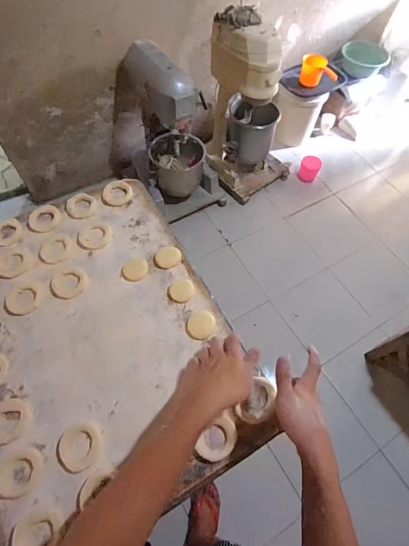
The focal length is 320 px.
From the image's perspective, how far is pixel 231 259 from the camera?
5.645ft

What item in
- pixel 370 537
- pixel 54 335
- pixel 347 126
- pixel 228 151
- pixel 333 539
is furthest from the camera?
pixel 347 126

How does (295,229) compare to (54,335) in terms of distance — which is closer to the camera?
(54,335)

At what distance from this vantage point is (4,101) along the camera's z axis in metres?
1.424

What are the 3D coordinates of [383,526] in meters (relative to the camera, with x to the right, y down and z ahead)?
(0.764, 1.079, 1.291)

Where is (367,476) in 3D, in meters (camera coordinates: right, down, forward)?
(0.718, 0.901, 1.346)

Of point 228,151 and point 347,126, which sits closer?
point 228,151

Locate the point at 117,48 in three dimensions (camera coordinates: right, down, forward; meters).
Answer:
(-0.399, -1.035, 1.507)

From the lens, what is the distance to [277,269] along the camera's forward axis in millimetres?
1682

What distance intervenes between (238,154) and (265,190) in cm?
27.1

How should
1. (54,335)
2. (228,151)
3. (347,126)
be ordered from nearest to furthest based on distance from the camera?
1. (54,335)
2. (228,151)
3. (347,126)

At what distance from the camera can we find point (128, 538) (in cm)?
32.8

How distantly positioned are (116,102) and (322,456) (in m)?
1.768

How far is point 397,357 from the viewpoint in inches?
52.19

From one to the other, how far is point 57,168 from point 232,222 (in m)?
0.977

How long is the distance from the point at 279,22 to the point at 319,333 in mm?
1688

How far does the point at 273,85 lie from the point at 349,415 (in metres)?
1.552

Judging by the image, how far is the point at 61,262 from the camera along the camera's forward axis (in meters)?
0.623

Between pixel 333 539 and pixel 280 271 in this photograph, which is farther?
pixel 280 271

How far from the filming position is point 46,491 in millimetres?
437

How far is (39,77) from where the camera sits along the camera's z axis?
1429 millimetres

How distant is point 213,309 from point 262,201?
1.422m

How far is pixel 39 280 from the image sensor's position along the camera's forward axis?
599mm
